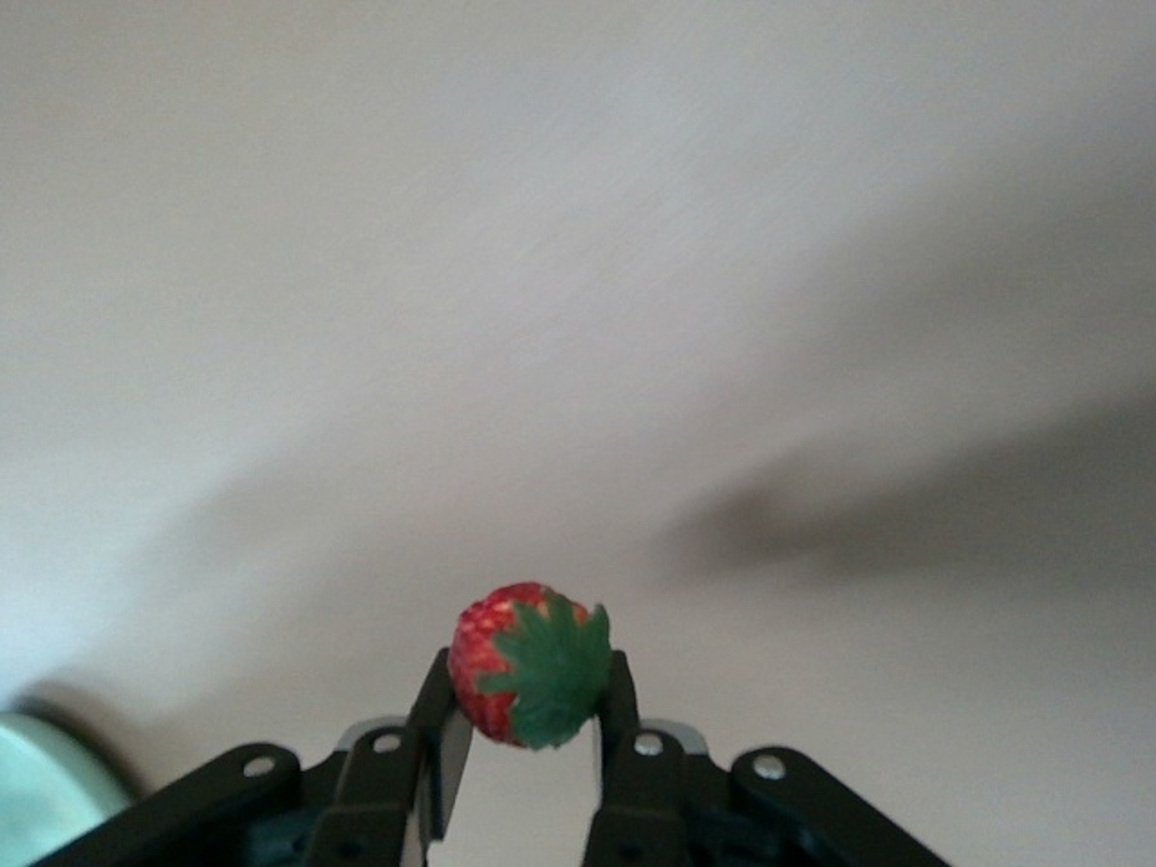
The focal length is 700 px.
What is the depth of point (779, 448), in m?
0.21
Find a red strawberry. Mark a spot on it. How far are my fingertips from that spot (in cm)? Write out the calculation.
Where the fingertips would meet: at (536, 690), depth ≈ 16.4 cm
Red strawberry: at (528, 651), depth ≈ 13.6 cm
Ahead = object depth - fingertip depth = 13.6 - 16.4 = -2.8 cm
Right of the fingertips ≈ 0.0 cm
Down from the fingertips ≈ -1.8 cm
Distance = sqrt(ahead^2 + right^2 + down^2) = sqrt((-2.8)^2 + 0.0^2 + (-1.8)^2) = 3.3 cm
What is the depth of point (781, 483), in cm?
21.3
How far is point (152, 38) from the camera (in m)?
0.25
